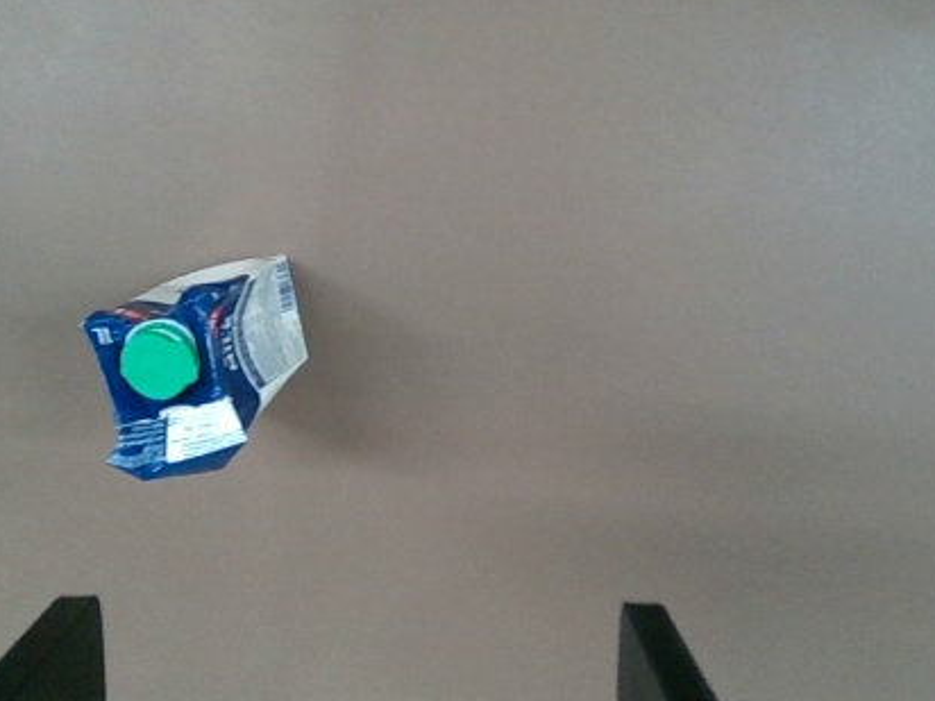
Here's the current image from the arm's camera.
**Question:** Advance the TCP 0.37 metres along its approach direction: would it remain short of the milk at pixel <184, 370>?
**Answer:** No.

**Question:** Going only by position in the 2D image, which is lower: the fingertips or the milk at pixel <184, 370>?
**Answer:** The fingertips are lower in the 2D image.

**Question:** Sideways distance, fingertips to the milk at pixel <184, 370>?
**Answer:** It's 92 millimetres to the left.

